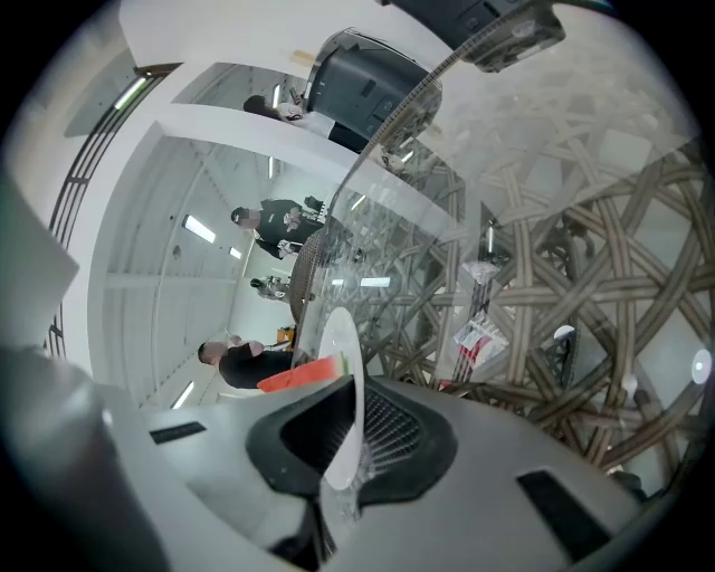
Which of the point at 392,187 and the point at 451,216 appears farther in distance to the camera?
the point at 392,187

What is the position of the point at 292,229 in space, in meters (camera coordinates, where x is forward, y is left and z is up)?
(1.488, 0.621, 0.563)

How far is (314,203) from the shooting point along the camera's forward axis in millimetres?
4962

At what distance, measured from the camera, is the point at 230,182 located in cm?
257.4

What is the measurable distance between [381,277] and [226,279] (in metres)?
4.828

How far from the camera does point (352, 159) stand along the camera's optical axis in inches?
45.37

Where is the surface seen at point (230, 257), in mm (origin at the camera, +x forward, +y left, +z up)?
(3675, 3232, 807)

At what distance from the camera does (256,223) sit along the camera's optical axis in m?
1.405

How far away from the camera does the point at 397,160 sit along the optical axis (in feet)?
0.611

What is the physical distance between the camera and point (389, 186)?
0.627 feet

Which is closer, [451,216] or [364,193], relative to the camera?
[451,216]

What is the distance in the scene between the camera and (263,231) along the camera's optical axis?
1.453m

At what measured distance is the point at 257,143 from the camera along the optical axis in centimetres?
95.5

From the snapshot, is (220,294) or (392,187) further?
(220,294)

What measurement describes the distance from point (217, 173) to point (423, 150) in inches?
139.16

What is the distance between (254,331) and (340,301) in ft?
16.730

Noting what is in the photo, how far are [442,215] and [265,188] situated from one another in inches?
242.99
